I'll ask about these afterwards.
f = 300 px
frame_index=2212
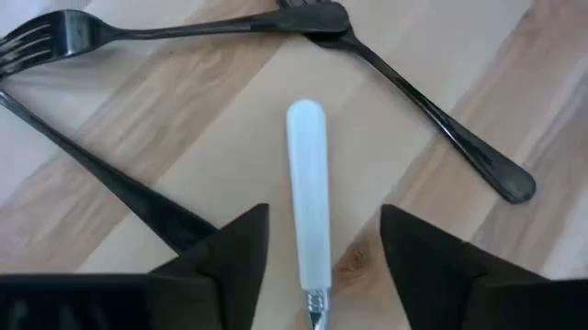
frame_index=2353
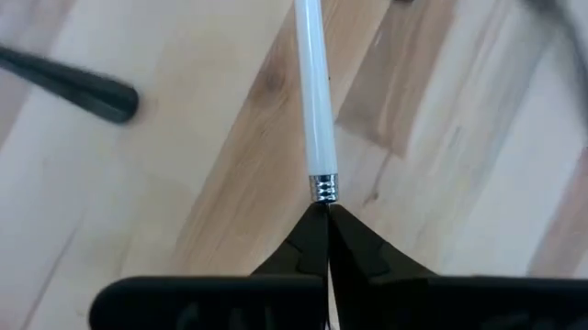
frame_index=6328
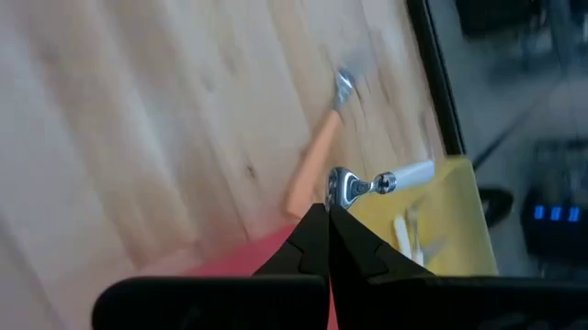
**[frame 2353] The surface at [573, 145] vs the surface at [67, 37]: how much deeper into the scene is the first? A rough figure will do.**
Roughly 1 in.

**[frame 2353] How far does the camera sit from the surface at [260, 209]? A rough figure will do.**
Roughly 6 in.

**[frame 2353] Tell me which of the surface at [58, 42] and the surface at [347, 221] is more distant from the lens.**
The surface at [58, 42].

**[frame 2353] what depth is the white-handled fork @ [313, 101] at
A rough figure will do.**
Roughly 4 in.

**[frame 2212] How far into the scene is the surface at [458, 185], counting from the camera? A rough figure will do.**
Roughly 5 in.

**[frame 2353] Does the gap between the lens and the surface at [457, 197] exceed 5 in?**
Yes.

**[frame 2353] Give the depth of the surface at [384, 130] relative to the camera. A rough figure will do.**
Roughly 6 in.

